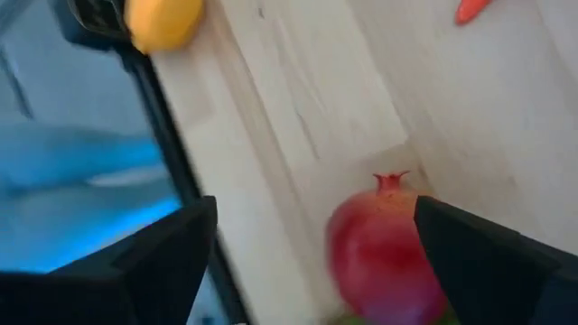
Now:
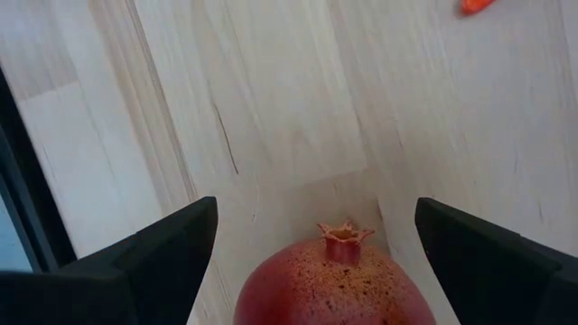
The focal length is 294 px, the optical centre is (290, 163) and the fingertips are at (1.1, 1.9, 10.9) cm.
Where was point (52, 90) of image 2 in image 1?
[202, 124]
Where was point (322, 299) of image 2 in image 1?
[375, 206]
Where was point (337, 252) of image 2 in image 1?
[384, 184]
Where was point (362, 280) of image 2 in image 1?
[401, 195]
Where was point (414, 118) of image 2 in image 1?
[437, 103]
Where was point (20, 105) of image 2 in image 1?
[185, 135]
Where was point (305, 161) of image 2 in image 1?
[363, 141]
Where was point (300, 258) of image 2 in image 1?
[363, 194]
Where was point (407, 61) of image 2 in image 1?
[425, 64]
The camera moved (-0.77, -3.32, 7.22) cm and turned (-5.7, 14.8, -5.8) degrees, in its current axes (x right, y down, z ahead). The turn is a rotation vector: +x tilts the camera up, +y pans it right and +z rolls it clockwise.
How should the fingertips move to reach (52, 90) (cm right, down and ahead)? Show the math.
In image 1: (202, 124)
Lens distortion: small
With the camera's turn undone = (202, 124) rotated by (5.7, -14.8, 5.8) degrees = (114, 73)
Parallax in x = 114 − 52 = 62 px
Pixels from centre = 114 − 290 = -176 px
Depth = (focal length × move right − pixels from centre × move ahead) ÷ parallax = (294 × (-0.77) − (-176) × 7.22) ÷ 62 = (-226.38 − (-1270.72)) ÷ 62 = 1044.34 ÷ 62 = 16.8 cm
Right of the camera ≈ -13.8 cm
Down from the camera ≈ -4.2 cm
From the fingertips = (right, down, depth) − fingertips = (-13.8, -4.2, 16.8) − (1.1, 1.9, 10.9) = (-14.9, -6.1, 5.9) cm
If I closed now, would that point be between the fingertips? no
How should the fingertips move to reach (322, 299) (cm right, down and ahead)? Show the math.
In image 1: (375, 206)
Lens distortion: small
With the camera's turn undone = (375, 206) rotated by (5.7, -14.8, 5.8) degrees = (293, 180)
Parallax in y = 180 − 299 = -119 px
Pixels from centre = 180 − 163 = 17 px
Depth = (focal length × move down − pixels from centre × move ahead) ÷ parallax = (294 × (-3.32) − 17 × 7.22) ÷ (-119) = (-976.08 − 122.74) ÷ (-119) = -1098.82 ÷ (-119) = 9.2 cm
Right of the camera = (x − centre x) × depth ÷ focal length = (322 − 290) × 9.2 ÷ 294 = 1.0 cm
Down from the camera = (y − centre y) × depth ÷ focal length = (299 − 163) × 9.2 ÷ 294 = 4.3 cm
From the fingertips = (right, down, depth) − fingertips = (1.0, 4.3, 9.2) − (1.1, 1.9, 10.9) = (-0.1, 2.4, -1.7) cm
If I closed now, would that point be between the fingertips? maybe
